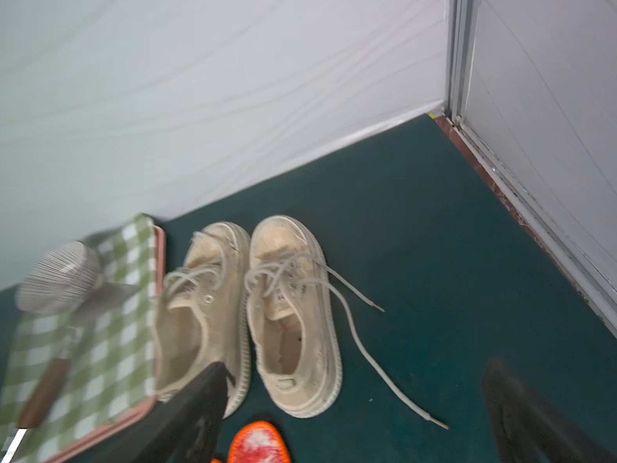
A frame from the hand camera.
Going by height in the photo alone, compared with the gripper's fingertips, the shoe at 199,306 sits higher.
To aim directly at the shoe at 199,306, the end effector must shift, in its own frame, down.
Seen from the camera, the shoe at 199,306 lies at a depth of 31 cm.
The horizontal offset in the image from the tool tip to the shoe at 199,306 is 18 cm to the left.
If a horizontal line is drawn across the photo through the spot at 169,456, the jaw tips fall above it.
